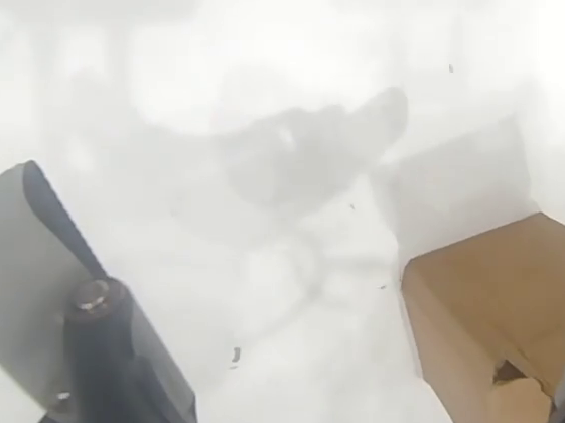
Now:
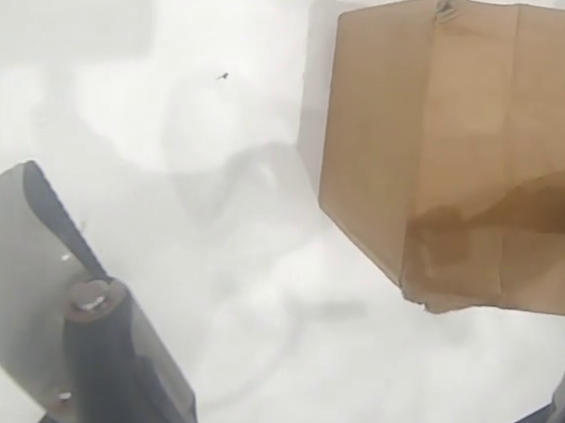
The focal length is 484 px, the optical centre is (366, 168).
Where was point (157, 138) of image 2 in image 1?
[330, 327]
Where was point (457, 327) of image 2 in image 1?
out of view
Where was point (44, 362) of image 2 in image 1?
on the gripper
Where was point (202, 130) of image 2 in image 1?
[360, 322]
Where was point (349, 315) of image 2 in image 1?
out of view
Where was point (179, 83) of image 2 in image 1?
[352, 292]
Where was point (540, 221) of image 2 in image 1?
out of view
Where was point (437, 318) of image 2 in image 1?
out of view
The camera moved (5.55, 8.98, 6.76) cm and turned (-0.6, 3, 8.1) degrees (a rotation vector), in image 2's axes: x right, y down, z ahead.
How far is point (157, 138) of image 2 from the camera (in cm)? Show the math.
Same point in image 1: (330, 327)
Lens distortion: small
With the camera's turn undone = (330, 327) rotated by (0.6, -3, -8.1) degrees = (327, 327)
Disparity in y = 327 - 138 = 189 px
Pixels from centre = 327 - 168 = 159 px
Depth = (focal length × move down - pixels from centre × move ahead) / disparity = (484 × 8.98 - 159 × 6.76) / 189 = (4346.32 - 1074.84) / 189 = 3271.48 / 189 = 17.3 cm
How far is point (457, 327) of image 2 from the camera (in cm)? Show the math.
Same point in image 1: out of view, so can't triangulate
Depth ≈ 24.5 cm
